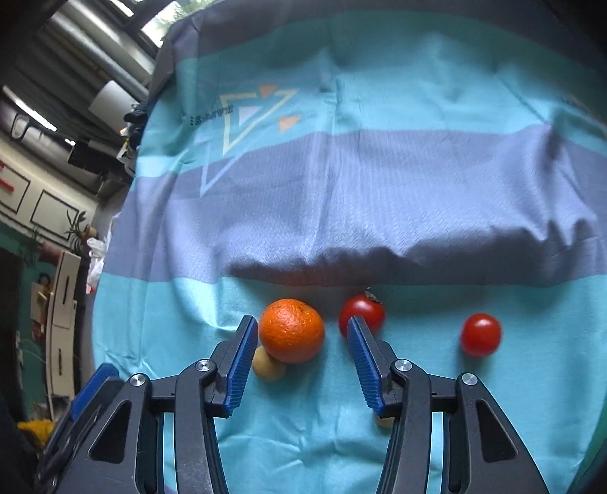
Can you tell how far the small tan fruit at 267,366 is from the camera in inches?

The depth of the small tan fruit at 267,366 is 5.6 inches.

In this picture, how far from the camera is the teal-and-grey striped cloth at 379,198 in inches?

The camera is separated from the teal-and-grey striped cloth at 379,198 by 6.2 inches.

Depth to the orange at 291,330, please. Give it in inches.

The camera sees the orange at 291,330 at a depth of 5.2 inches.

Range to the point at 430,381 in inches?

Seen from the camera, the point at 430,381 lies at a depth of 2.6 inches.

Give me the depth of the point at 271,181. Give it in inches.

From the lens, the point at 271,181 is about 8.7 inches away.

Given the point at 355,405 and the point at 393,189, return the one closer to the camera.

Of the point at 355,405 and the point at 393,189, nearest the camera position is the point at 355,405.

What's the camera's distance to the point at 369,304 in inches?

The camera is separated from the point at 369,304 by 5.2 inches.

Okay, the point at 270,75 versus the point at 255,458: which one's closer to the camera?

Depth-wise, of the point at 270,75 and the point at 255,458, the nearer is the point at 255,458.

